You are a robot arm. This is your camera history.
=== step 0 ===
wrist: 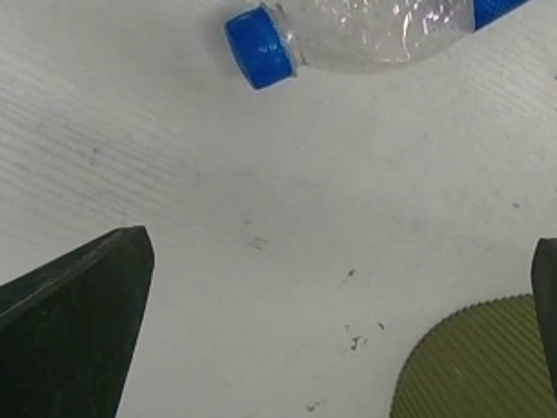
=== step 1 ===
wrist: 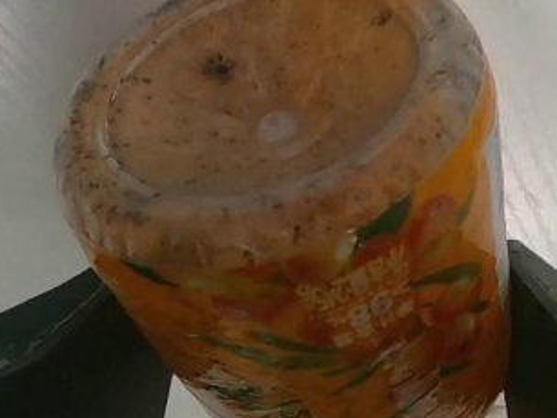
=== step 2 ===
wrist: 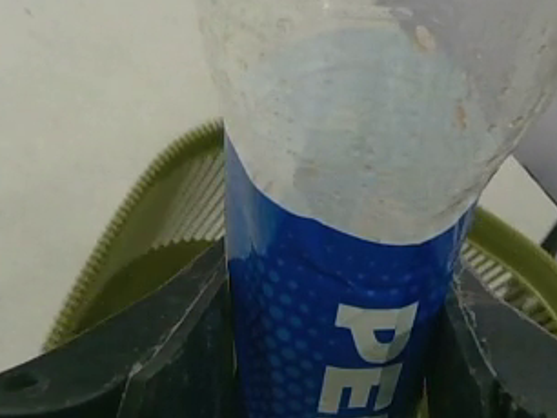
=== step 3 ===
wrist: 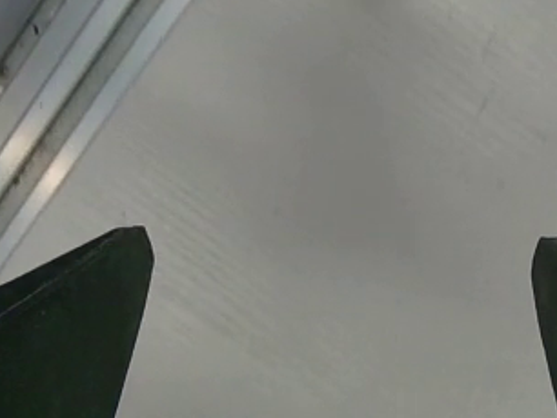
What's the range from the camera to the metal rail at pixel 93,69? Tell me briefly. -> Around 273 mm.
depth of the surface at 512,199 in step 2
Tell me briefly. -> Estimated at 808 mm.
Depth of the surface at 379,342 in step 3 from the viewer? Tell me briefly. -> Roughly 290 mm from the viewpoint.
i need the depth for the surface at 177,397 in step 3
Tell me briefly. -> Looks like 301 mm.
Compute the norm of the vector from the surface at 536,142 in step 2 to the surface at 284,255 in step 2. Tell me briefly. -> Straight line: 833 mm.
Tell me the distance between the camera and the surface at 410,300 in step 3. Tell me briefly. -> Looks like 285 mm.
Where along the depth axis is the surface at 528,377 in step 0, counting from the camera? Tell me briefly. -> Approximately 321 mm.
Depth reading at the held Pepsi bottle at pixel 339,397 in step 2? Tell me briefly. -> 115 mm.
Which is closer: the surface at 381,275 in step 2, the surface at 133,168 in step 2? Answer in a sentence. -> The surface at 381,275 in step 2 sits closer.
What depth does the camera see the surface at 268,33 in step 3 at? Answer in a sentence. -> I'd say 264 mm.
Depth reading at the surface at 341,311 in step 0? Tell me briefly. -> 371 mm.
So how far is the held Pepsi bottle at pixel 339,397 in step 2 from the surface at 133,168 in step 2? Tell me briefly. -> Estimated: 512 mm.
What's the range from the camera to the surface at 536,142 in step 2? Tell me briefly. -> Close to 867 mm.
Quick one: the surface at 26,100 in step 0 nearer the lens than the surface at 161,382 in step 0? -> yes
